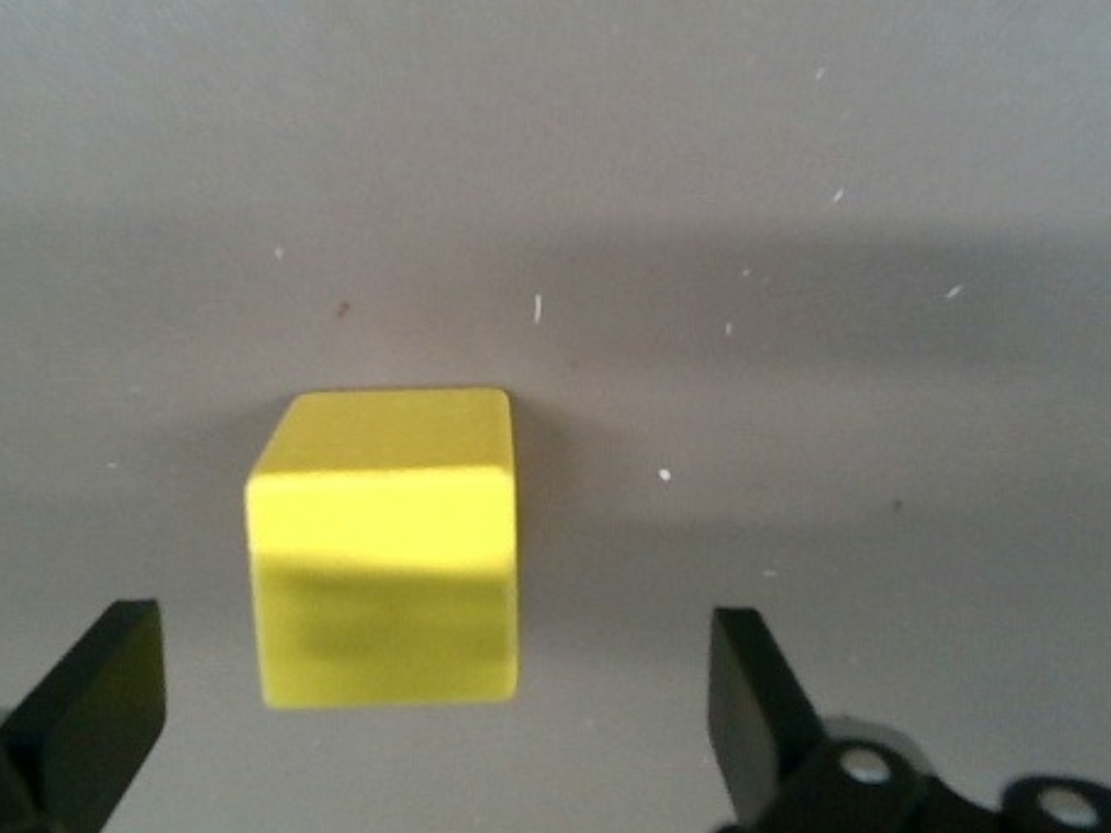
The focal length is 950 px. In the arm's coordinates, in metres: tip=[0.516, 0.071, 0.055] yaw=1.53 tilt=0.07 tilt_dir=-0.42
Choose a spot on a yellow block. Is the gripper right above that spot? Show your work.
Yellow block: pixel (381, 490)
Spot straight below the gripper: (450, 600)
Gap right in the image: about -0.012 m
Gap up in the image: about 0.022 m
Image right, in the arm's axes = (cos(yaw), sin(yaw)) = (cos(1.53), sin(1.53)) = (0.041, 0.999)
Image up, in the arm's axes = (-sin(yaw), cos(yaw)) = (-0.999, 0.041)
Move = gap right * image right + gap up * image up = -0.012 * (0.041, 0.999) + 0.022 * (-0.999, 0.041) = (-0.022, -0.011) m
New position = tip + move = (0.516, 0.071) + (-0.022, -0.011) = (0.494, 0.060) m
Distance to move = sqrt((-0.022)^2 + (-0.011)^2) = 0.025 m
Lined up (within 0.02 m)? 0.025 >= 0.02, so no
